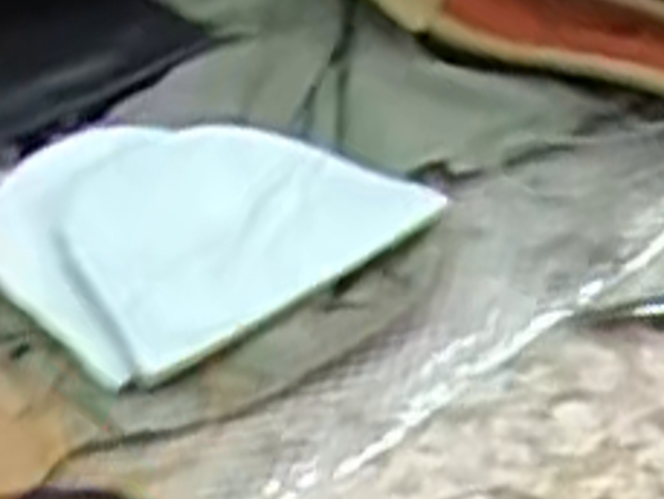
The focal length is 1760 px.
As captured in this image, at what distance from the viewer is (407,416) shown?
1.881 feet

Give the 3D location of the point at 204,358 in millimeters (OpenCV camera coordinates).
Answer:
(-42, 36, 586)

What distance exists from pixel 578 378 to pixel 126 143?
0.184 meters

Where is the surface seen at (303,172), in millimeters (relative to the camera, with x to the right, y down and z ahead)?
(-10, -28, 633)

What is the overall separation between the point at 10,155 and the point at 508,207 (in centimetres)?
18.4

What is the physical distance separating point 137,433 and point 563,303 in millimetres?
153

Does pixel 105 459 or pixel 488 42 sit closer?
pixel 105 459

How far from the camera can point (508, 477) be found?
0.552 meters

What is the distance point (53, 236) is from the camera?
1.970 feet

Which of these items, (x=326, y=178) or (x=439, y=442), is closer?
(x=439, y=442)

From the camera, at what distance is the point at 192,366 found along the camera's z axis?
584 millimetres

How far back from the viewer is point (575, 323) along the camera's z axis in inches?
23.66

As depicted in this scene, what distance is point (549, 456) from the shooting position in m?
0.557

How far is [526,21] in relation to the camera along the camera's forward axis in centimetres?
69.1

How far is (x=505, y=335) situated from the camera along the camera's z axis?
0.603 meters

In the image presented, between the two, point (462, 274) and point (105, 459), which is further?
point (462, 274)

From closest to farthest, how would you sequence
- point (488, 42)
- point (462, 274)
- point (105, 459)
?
point (105, 459)
point (462, 274)
point (488, 42)

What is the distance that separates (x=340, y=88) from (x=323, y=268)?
0.099m

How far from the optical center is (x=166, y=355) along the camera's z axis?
58.2 centimetres

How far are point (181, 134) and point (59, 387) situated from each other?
0.113 metres

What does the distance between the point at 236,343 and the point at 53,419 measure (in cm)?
6.6

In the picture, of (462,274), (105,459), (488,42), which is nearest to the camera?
(105,459)

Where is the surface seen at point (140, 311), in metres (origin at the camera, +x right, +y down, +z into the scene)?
(-0.063, 0.021, 0.593)
